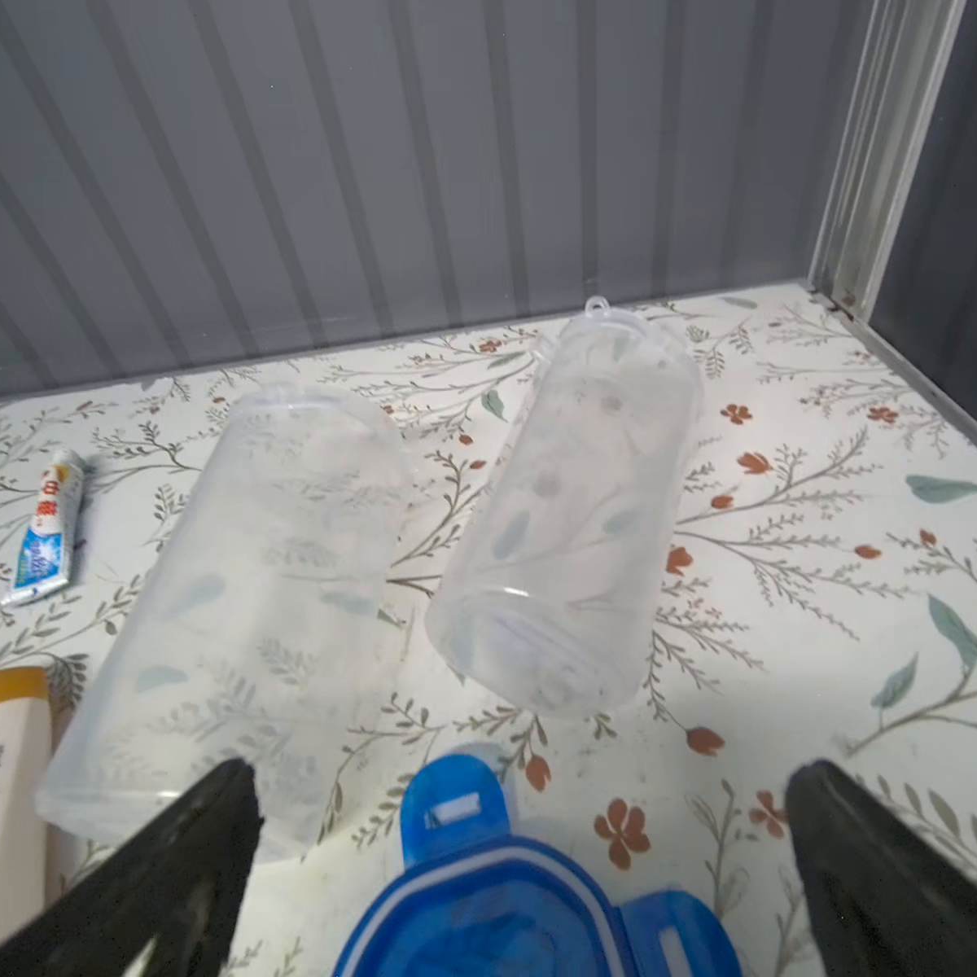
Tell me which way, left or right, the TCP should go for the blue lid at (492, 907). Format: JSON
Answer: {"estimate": "left"}
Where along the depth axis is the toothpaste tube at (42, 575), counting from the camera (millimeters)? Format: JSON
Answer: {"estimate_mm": 260}
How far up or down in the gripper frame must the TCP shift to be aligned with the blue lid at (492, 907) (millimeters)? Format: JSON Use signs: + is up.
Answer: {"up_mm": -83}
